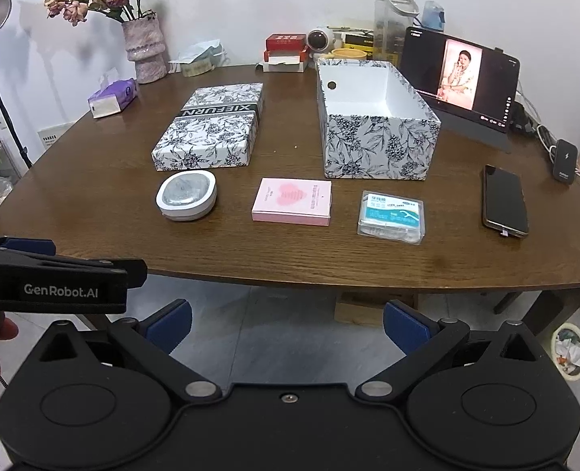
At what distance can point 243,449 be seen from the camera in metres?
0.040

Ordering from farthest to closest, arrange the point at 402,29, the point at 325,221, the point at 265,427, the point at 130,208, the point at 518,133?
the point at 402,29, the point at 518,133, the point at 130,208, the point at 325,221, the point at 265,427

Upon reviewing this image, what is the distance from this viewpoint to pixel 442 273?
1.012 feet

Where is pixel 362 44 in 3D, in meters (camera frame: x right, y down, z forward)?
(0.204, -0.530, 0.691)

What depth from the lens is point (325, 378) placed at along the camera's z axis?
0.919 metres

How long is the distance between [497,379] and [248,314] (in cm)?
108.4

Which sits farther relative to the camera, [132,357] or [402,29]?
[402,29]

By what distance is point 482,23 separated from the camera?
0.606 meters

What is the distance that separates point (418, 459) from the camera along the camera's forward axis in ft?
0.115

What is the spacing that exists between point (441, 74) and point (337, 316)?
864mm

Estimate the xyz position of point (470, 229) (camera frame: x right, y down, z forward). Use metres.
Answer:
(0.243, -0.006, 0.348)

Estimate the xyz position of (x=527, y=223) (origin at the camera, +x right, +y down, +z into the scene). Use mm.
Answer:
(344, -14, 330)

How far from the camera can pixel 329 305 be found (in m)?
1.108

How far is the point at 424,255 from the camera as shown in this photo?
325mm

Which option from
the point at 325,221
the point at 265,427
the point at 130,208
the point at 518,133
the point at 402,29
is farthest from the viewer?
the point at 402,29

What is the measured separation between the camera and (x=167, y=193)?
0.376 meters

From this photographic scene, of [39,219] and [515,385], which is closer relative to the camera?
[515,385]

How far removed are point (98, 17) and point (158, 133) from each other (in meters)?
0.813

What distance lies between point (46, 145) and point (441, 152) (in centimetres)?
181.7

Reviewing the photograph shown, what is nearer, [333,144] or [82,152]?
[333,144]

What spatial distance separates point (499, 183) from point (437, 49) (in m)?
0.362

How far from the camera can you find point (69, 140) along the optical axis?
0.598 m

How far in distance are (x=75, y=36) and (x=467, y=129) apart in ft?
4.812
